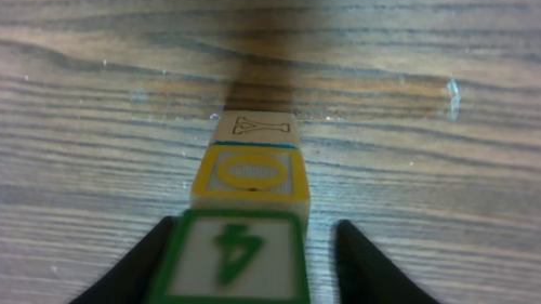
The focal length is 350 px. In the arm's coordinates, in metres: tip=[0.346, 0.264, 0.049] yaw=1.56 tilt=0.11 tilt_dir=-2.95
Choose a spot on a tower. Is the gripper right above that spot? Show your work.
Tower: pixel (252, 175)
Where the gripper would land: (271, 149)
Gap right in the image ≈ -0.004 m
Gap up in the image ≈ 0.015 m (measured in the arm's xy plane; from this camera angle, the point appears below the landing spot)
Image right, in the arm's axes = (cos(yaw), sin(yaw)) = (cos(1.56), sin(1.56)) = (0.011, 1.000)
Image up, in the arm's axes = (-sin(yaw), cos(yaw)) = (-1.000, 0.011)
Move = gap right × image right + gap up × image up = -0.004 × (0.011, 1.000) + 0.015 × (-1.000, 0.011) = (-0.015, -0.004) m
Goal = tip + move = (0.346, 0.264) + (-0.015, -0.004) = (0.331, 0.260) m
Distance to move = √((-0.015)² + (-0.004)²) = 0.016 m
Lined up (within 0.02 m)? 0.016 < 0.02, so yes
